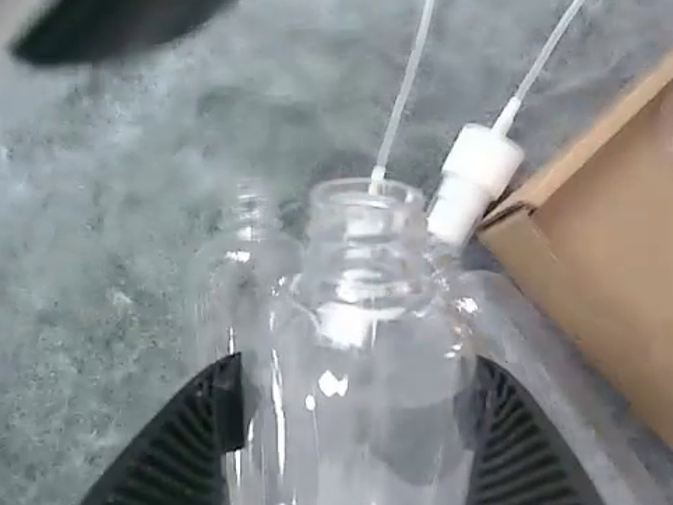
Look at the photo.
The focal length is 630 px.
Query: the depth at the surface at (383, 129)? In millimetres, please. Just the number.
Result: 229
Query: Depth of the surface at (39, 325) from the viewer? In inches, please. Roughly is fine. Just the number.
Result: 8
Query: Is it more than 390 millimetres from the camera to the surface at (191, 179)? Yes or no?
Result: No.
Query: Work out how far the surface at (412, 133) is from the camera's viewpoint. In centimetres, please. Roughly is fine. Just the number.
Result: 23
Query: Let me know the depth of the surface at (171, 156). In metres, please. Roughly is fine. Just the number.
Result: 0.23
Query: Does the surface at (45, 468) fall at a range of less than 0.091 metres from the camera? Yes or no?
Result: No.
